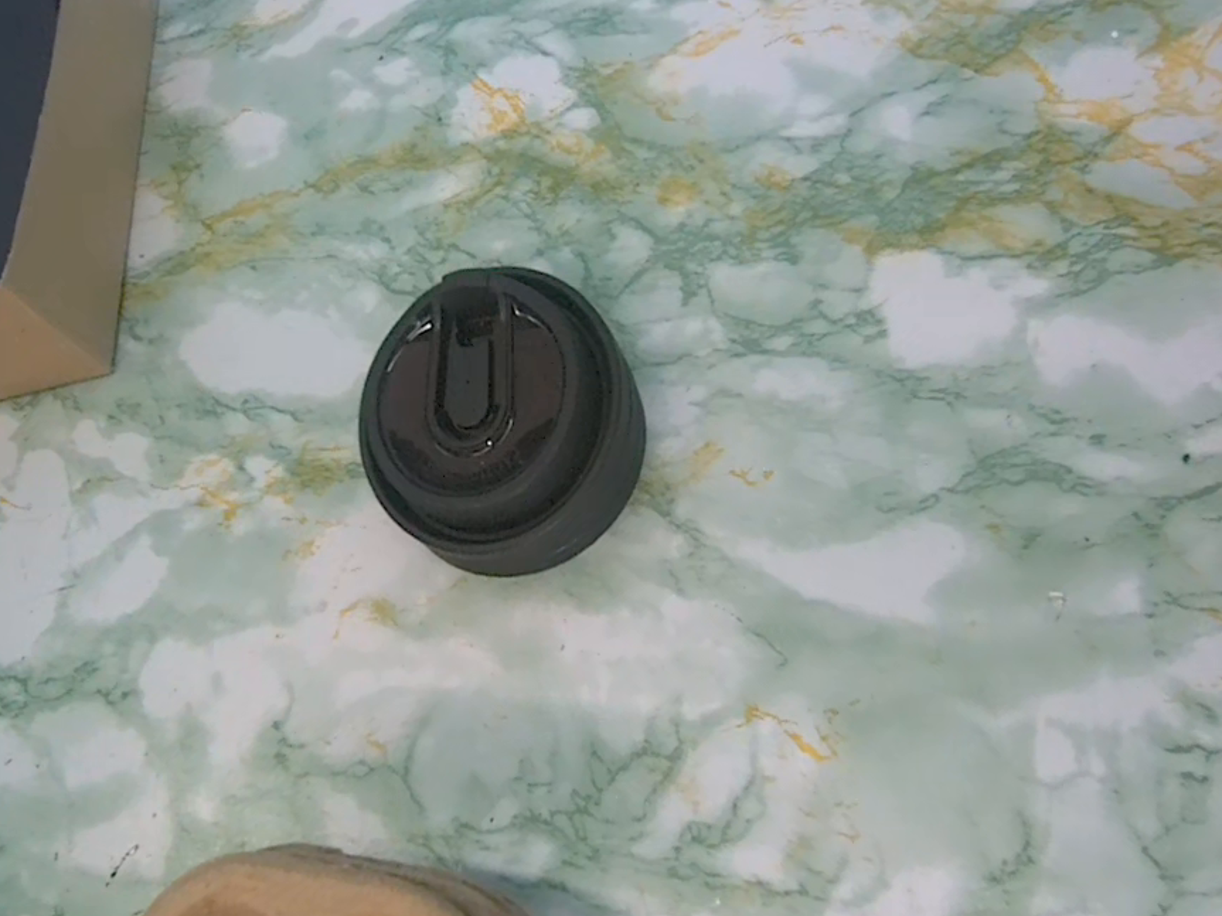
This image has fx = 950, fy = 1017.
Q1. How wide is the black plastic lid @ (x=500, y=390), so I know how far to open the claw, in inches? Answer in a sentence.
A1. For the black plastic lid @ (x=500, y=390), the width is 3.5 inches.

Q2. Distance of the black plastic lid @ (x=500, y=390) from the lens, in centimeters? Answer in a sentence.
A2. The black plastic lid @ (x=500, y=390) has a depth from the camera of 28.9 centimeters.

